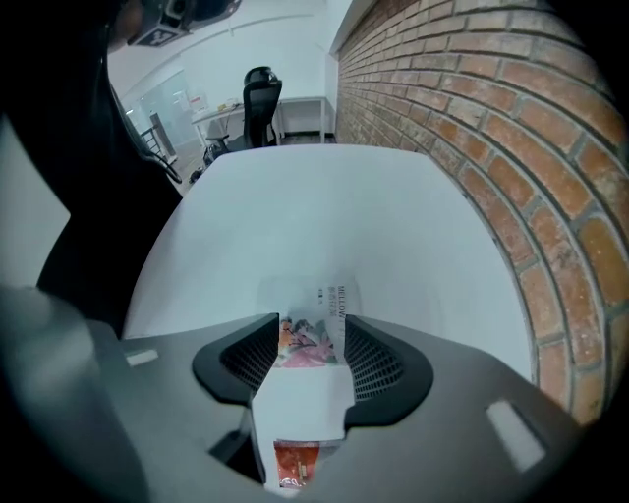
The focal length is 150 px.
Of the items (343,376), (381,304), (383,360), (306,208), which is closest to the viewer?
(383,360)

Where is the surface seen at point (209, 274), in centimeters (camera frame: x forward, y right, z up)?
(15.8, -12.8, -3.3)

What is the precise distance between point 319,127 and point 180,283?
315.7cm

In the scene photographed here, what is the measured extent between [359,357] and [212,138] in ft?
5.367

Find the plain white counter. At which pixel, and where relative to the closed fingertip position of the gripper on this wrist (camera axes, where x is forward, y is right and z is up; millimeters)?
(324, 217), offset (93, 21, 94)

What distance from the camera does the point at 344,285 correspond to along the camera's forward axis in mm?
149

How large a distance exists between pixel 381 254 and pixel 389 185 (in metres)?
0.152

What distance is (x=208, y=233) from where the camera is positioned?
0.193 meters

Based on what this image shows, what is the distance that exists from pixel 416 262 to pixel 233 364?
0.647ft

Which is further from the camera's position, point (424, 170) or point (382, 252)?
point (424, 170)

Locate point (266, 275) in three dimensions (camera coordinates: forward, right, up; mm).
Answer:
(157, -52, -31)

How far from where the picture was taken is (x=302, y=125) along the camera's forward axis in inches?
90.25

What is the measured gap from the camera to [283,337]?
0.114 metres

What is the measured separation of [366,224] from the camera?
19.1cm

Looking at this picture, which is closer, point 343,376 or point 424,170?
point 343,376

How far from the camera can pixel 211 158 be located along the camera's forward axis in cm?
147.0

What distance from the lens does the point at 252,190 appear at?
24.2cm

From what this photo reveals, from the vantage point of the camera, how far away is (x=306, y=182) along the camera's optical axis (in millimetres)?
246
